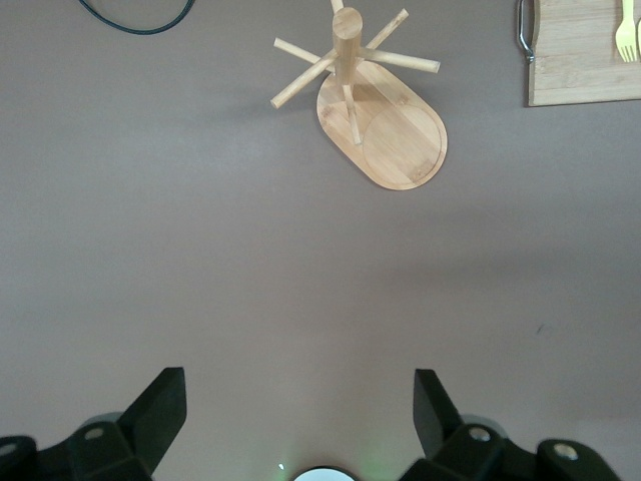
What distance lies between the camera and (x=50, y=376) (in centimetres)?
70.4

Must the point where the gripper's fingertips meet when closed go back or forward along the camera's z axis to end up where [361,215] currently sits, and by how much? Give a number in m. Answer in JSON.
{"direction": "forward", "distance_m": 0.460}

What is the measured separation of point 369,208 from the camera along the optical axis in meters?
0.62

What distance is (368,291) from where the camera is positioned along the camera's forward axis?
64.7 centimetres

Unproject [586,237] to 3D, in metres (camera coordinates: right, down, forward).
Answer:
(0.419, -0.011, 0.614)

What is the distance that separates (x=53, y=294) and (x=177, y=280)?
22.7 cm

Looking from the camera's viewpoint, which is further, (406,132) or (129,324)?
(129,324)

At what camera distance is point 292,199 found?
62.5 centimetres

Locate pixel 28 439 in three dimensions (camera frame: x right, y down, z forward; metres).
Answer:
(-0.081, 0.053, 0.105)

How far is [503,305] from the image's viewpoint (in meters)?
0.64

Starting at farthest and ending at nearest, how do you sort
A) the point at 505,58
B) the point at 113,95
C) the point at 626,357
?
the point at 626,357 > the point at 113,95 > the point at 505,58

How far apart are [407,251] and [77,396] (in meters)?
0.65

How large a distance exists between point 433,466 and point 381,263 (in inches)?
21.82

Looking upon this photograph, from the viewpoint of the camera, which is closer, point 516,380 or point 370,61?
point 370,61

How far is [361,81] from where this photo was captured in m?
0.58

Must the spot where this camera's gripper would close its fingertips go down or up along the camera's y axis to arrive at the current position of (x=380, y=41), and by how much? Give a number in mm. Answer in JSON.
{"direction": "up", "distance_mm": 295}

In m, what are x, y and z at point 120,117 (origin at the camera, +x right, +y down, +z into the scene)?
(-0.324, -0.202, 0.614)

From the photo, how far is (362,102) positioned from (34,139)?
1.746 feet

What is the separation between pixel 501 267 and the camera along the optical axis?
2.064 ft

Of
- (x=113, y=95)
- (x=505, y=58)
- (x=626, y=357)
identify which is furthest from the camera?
(x=626, y=357)

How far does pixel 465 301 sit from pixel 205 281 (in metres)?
0.44

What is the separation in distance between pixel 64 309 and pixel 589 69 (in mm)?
924

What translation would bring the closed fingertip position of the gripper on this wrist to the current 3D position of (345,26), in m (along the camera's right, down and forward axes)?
(0.028, -0.239, 0.149)

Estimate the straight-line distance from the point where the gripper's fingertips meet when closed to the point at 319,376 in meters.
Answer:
0.54

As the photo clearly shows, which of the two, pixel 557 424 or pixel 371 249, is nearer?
pixel 371 249

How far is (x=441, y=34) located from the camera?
57.0 centimetres

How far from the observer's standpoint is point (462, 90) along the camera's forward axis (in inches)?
22.93
